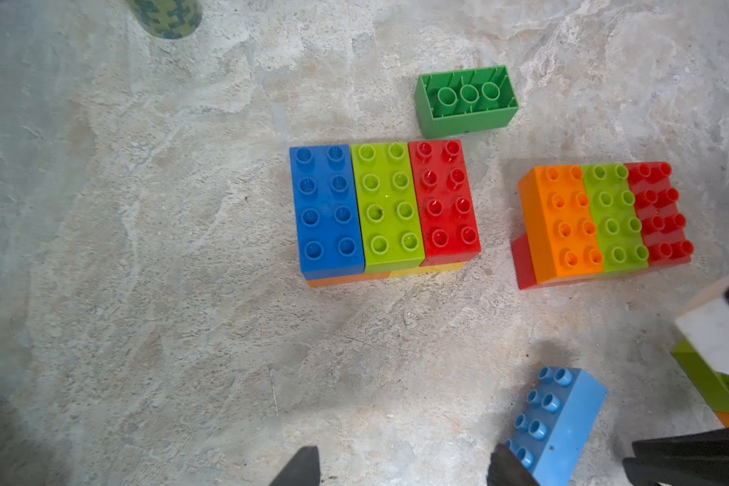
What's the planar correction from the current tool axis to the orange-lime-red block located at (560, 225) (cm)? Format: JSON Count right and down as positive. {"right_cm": 8.8, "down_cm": -3.4}
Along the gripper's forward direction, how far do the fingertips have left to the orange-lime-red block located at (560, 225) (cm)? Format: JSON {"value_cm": 10.6}
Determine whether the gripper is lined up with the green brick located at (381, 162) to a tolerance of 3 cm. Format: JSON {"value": false}
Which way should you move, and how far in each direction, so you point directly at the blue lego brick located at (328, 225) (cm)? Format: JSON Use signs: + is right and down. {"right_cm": -3.8, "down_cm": -4.0}
